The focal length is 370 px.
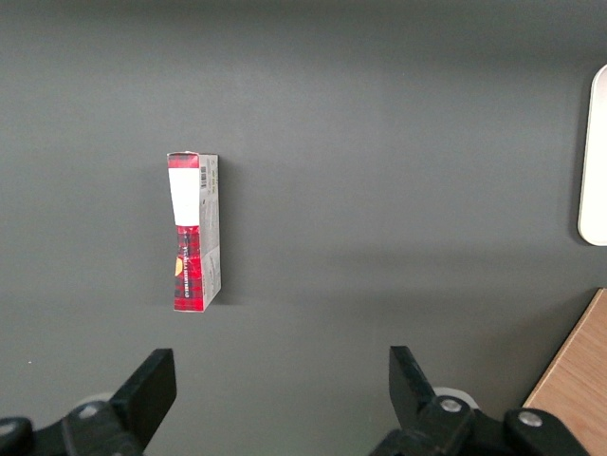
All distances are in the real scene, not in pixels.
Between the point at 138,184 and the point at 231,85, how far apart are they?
19.4 cm

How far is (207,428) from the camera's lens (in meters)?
0.612

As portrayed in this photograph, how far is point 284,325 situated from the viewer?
0.576 m

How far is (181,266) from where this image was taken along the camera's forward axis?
0.488 m

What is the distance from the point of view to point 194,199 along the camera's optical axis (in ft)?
1.433

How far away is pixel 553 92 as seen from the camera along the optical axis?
0.508 meters

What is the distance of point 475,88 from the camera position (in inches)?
19.93

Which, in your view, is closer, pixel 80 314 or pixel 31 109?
pixel 31 109

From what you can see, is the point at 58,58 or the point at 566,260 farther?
the point at 566,260

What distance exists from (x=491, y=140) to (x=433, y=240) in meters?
0.163

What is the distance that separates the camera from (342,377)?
23.38 inches

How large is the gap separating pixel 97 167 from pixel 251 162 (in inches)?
8.75

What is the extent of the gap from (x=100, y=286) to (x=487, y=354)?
24.27 inches

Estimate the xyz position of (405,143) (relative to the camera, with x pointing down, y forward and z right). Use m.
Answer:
(-0.126, 0.521, 0.141)

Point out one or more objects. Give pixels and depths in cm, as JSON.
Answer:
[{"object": "carton", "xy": [194, 232], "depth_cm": 44.4}]

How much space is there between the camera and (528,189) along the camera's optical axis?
534 mm

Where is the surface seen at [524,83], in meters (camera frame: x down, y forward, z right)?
(-0.207, 0.505, 0.302)
